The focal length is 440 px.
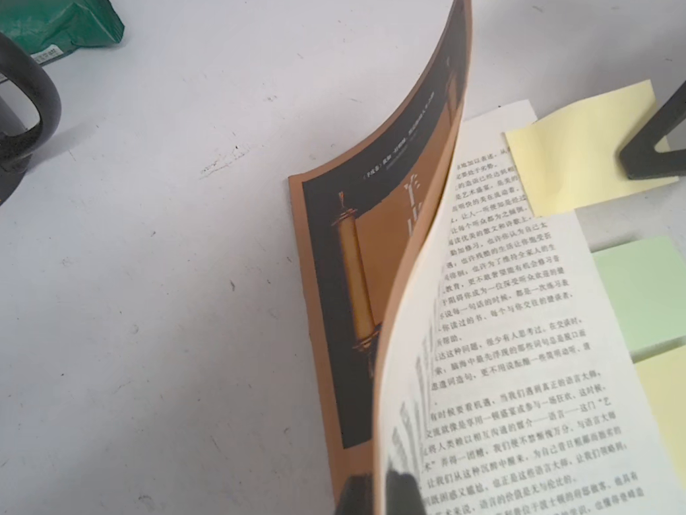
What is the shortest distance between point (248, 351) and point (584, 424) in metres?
0.166

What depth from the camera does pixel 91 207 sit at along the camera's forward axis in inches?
10.64

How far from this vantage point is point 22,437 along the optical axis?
220 mm

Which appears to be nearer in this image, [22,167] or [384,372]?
[384,372]

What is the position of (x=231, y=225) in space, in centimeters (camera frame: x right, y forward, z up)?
(-6.7, 26.5, 1.8)

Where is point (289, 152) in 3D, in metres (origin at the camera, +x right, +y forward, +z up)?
(-0.035, 0.288, 0.065)

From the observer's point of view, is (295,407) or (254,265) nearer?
(295,407)

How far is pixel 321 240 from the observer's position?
255 millimetres

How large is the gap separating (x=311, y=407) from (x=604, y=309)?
0.161m

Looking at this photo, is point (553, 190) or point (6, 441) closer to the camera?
point (6, 441)

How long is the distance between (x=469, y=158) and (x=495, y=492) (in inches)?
6.86

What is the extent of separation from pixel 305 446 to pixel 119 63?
0.941ft

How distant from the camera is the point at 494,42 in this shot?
0.327 m

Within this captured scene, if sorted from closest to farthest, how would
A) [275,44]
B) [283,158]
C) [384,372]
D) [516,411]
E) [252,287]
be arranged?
[384,372] < [516,411] < [252,287] < [283,158] < [275,44]

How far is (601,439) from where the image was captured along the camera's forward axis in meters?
0.215

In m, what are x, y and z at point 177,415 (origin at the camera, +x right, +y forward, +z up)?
(-0.083, 0.224, -0.073)

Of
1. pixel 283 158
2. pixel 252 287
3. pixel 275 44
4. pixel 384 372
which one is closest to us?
pixel 384 372

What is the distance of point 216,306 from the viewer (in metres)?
0.245

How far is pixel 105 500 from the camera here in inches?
8.24

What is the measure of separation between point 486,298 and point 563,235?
62mm

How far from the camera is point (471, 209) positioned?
264mm

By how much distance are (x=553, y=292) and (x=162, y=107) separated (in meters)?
0.274

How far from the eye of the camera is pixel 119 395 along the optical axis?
0.746 ft
